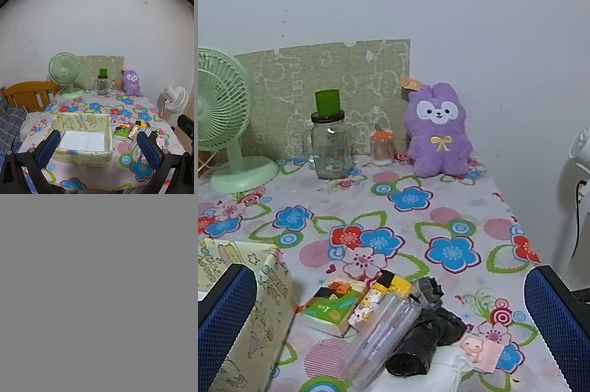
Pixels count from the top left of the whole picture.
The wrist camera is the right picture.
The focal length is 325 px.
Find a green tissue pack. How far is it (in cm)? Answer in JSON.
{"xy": [332, 307], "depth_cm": 34.0}
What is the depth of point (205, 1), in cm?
64.0
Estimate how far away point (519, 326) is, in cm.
32.4
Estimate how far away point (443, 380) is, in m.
0.237
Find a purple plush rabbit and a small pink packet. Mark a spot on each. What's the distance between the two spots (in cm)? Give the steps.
Purple plush rabbit: pixel (437, 130), depth ≈ 67.5 cm
Small pink packet: pixel (480, 351), depth ≈ 29.1 cm
Offset across the image ≈ 27.8 cm
Depth offset = 67.5 - 29.1 = 38.4 cm
Straight-line distance = √(offset across the image² + depth offset²) = √(27.8² + 38.4²) = 47.4 cm
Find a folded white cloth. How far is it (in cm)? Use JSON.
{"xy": [421, 391], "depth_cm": 22.8}
